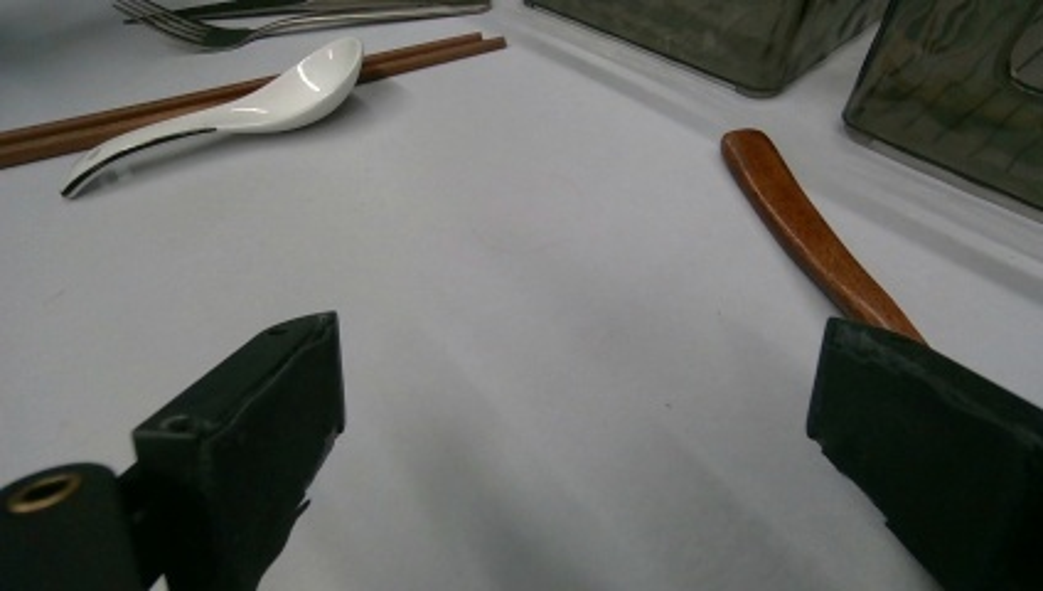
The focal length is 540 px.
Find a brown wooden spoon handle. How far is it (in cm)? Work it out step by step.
Position in the image: (798, 227)
Edges: (795, 260), (832, 231)
Apparent size = sqrt((832 - 795)^2 + (260 - 231)^2) = 47 px
Actual size: about 1.3 cm
Distance = focal length * actual size / apparent size = 540 * 1.3 / 47 = 14.9 cm
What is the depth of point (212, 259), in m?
0.18
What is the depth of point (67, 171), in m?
0.23
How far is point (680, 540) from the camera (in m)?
0.11
